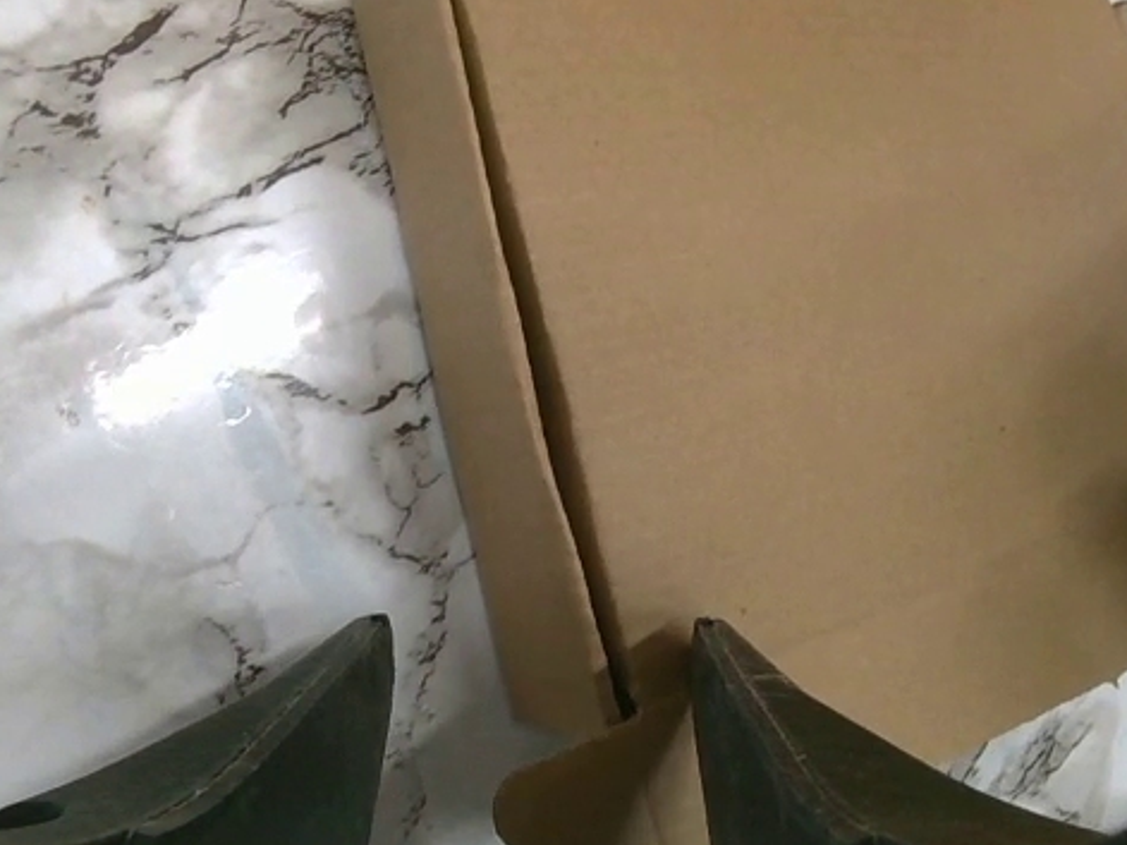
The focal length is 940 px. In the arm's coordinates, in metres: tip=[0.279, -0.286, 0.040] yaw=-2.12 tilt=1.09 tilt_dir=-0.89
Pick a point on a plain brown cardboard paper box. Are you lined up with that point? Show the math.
Plain brown cardboard paper box: at (819, 274)
Where the gripper would land if it went straight down: (538, 641)
Offset right in the picture ≈ 0.049 m
Offset up in the picture ≈ 0.066 m
Picture right, in the arm's axes = (cos(yaw), sin(yaw)) = (cos(-2.12), sin(-2.12)) = (-0.522, -0.853)
Picture up, in the arm's axes = (-sin(yaw), cos(yaw)) = (0.853, -0.522)
Move = offset right × picture right + offset up × picture up = 0.049 × (-0.522, -0.853) + 0.066 × (0.853, -0.522) = (0.031, -0.076) m
New position = tip + move = (0.279, -0.286) + (0.031, -0.076) = (0.310, -0.362) m
Distance to move = √(0.031² + (-0.076)²) = 0.082 m
Lined up (within 0.02 m)? 0.082 ≥ 0.02, so no
